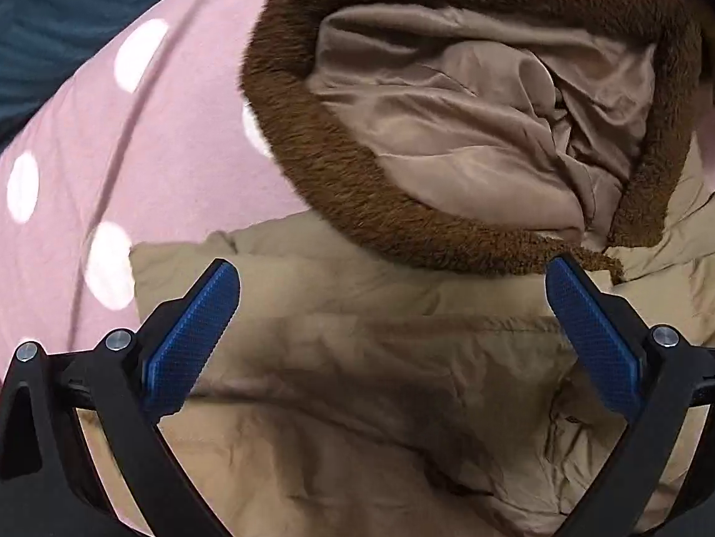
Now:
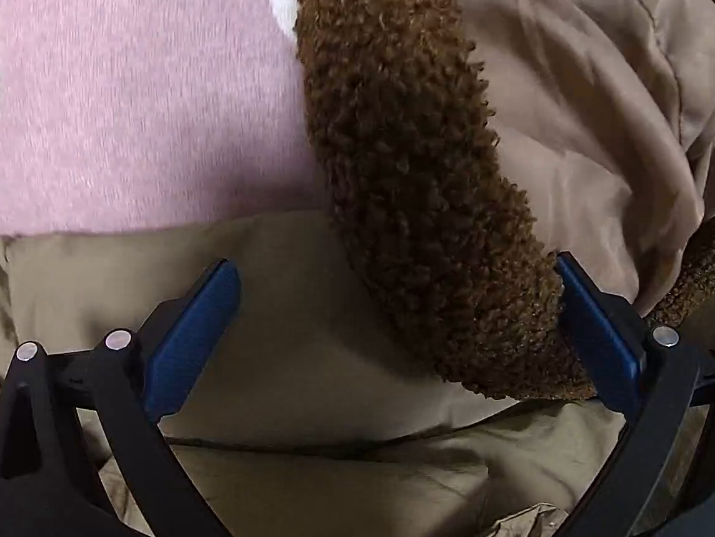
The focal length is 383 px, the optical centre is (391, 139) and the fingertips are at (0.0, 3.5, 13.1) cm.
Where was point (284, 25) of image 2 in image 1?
[263, 152]
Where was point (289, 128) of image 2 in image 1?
[288, 199]
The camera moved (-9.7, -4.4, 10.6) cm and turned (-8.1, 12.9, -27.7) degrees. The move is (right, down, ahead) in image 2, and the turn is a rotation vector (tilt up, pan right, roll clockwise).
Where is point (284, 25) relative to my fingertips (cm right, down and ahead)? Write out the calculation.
Same point in image 1: (263, 152)
Lens distortion: small
With the camera's turn undone = (263, 152) rotated by (8.1, -12.9, 27.7) degrees = (181, 7)
Parallax in x = 181 - 284 = -103 px
Pixels from centre = 181 - 391 = -210 px
Depth = (focal length · move right - pixels from centre · move ahead) / parallax = (383 · (-9.7) - (-210) · 10.6) / (-103) = (-3715.1 - (-2226)) / (-103) = -1489.1 / (-103) = 14.5 cm
Right of the camera ≈ -4.3 cm
Down from the camera ≈ -4.6 cm
Offset = (right, down, depth) - fingertips = (-4.3, -4.6, 14.5) - (0.0, 3.5, 13.1) = (-4.3, -8.1, 1.4) cm
Would the fingertips close on that exact spot? no
